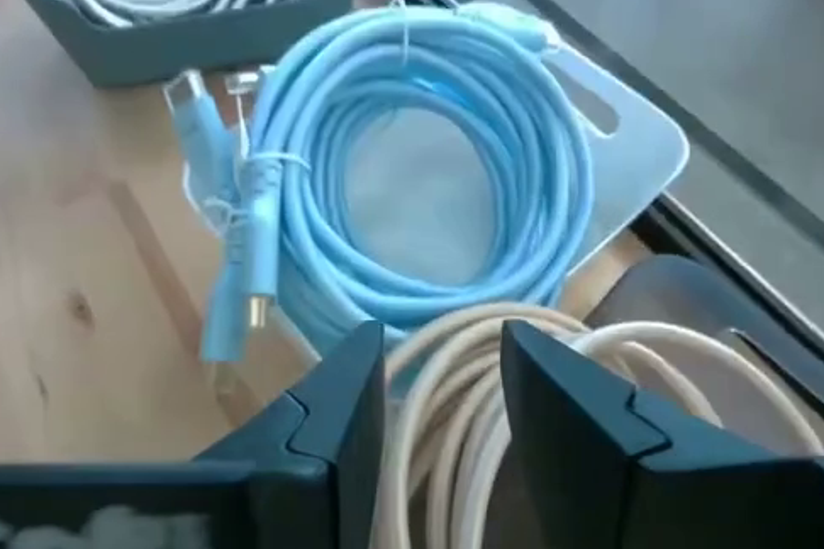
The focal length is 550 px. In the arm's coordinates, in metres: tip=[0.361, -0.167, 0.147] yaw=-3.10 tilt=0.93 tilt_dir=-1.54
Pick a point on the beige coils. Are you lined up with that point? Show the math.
Beige coils: at (485, 441)
Spot straight below the gripper: (433, 446)
Error right in the picture ~ 0.015 m
Error up in the picture ~ -0.001 m
Picture right, in the arm's axes = (cos(yaw), sin(yaw)) = (cos(-3.10), sin(-3.10)) = (-0.999, -0.042)
Picture up, in the arm's axes = (-sin(yaw), cos(yaw)) = (0.042, -0.999)
Move = error right * picture right + error up * picture up = 0.015 * (-0.999, -0.042) + (-0.001) * (0.042, -0.999) = (-0.015, 0.000) m
New position = tip + move = (0.361, -0.167) + (-0.015, 0.000) = (0.346, -0.167) m
Length of the move = sqrt((-0.015)**2 + 0.000**2) = 0.015 m
Lined up (within 0.02 m)? 0.015 < 0.02, so yes
